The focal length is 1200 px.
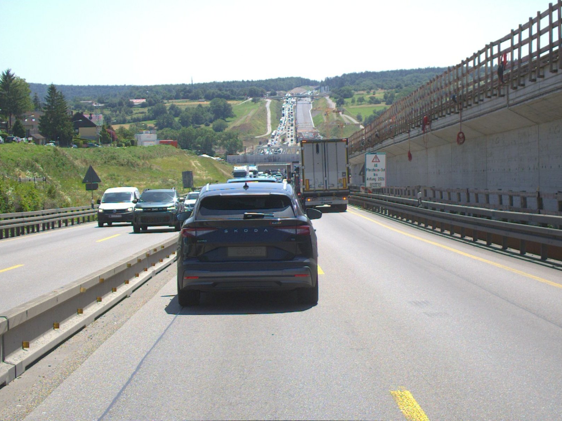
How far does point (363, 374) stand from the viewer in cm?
983

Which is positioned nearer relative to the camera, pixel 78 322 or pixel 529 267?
pixel 78 322

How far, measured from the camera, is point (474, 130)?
5184cm

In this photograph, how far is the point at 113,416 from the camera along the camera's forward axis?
8259 millimetres

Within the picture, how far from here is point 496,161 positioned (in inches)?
1949

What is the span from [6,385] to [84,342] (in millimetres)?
3241

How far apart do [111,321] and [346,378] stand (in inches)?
196

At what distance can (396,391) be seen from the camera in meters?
9.04

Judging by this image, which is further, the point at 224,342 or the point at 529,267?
the point at 529,267

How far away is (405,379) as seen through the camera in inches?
377

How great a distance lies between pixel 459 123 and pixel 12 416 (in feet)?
151

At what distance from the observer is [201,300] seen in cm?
1464

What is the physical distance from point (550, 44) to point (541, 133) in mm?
7258

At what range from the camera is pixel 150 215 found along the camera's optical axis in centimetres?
4655

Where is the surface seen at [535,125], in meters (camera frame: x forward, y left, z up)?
(41.18, -8.69, 2.91)

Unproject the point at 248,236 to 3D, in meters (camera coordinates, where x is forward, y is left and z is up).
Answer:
(14.43, 0.38, -0.32)

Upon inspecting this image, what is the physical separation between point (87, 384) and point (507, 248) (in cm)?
2050

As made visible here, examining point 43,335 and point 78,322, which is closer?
point 43,335

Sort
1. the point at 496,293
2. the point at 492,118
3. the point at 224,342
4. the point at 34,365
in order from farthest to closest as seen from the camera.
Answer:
the point at 492,118 > the point at 496,293 > the point at 224,342 > the point at 34,365

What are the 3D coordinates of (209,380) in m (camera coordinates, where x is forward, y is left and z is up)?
(9.77, 0.58, -1.37)

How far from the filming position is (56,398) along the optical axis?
29.2 feet

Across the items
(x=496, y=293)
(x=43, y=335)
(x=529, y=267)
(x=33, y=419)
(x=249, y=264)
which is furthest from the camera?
(x=529, y=267)

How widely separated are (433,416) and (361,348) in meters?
3.57
